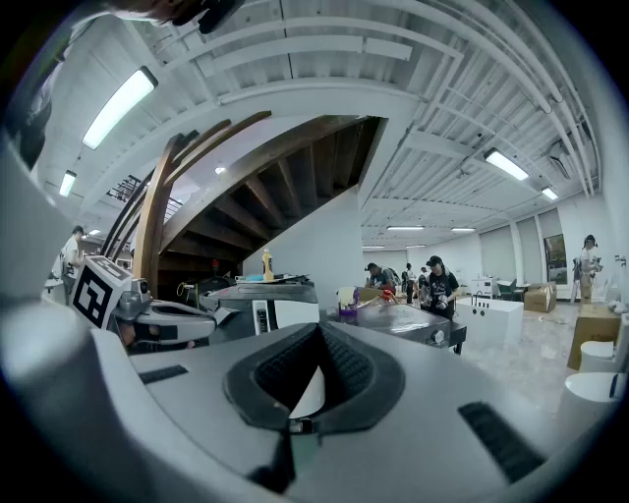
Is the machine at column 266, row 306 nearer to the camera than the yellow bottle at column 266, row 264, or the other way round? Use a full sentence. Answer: Of the yellow bottle at column 266, row 264 and the machine at column 266, row 306, the camera is closer to the machine.
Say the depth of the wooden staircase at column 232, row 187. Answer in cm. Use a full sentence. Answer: The wooden staircase at column 232, row 187 lies at roughly 87.6 centimeters from the camera.
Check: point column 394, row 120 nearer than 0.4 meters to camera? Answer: no
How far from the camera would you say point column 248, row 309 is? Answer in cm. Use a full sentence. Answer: In camera coordinates, point column 248, row 309 has a depth of 69.9 centimeters.
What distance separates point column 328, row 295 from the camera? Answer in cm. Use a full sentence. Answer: The distance between the lens and point column 328, row 295 is 207.1 centimeters.
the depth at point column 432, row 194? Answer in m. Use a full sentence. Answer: In this image, the depth of point column 432, row 194 is roughly 2.503 meters.
